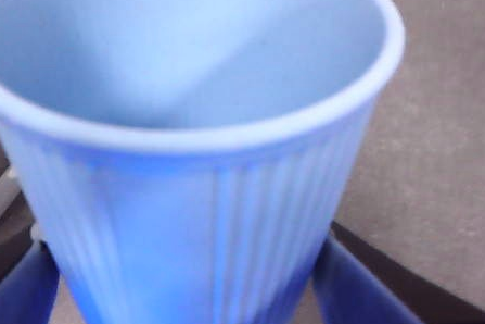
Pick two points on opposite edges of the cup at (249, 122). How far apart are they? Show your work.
Real span ~ 6.8 cm
Edge pixels: (40, 227), (404, 45)
Span in the image = sqrt((404 - 40)**2 + (227 - 45)**2) = 407 px
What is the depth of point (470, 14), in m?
0.58
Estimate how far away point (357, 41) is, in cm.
9.3
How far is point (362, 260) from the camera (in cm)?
10.2
